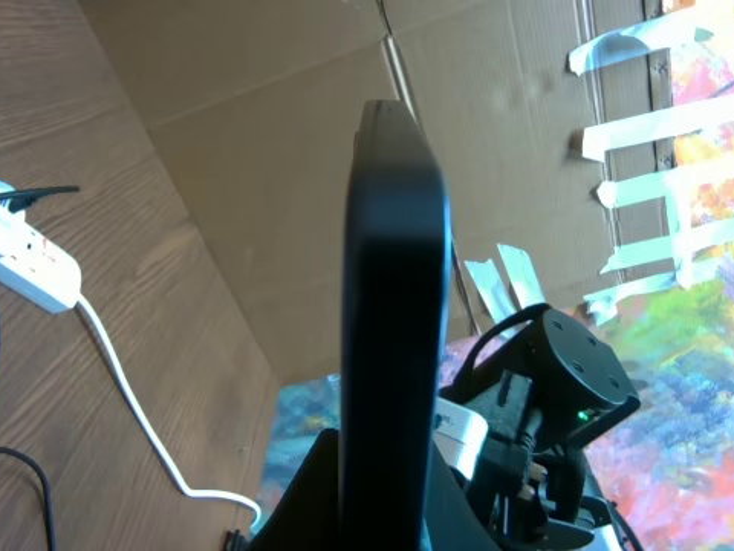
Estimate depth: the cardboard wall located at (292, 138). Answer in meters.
0.862 meters
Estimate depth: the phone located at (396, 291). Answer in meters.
0.050 meters
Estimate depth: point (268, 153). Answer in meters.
0.872 meters
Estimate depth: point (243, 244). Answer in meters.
0.947 meters
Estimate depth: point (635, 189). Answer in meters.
0.916 meters
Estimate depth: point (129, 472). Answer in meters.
0.554 meters
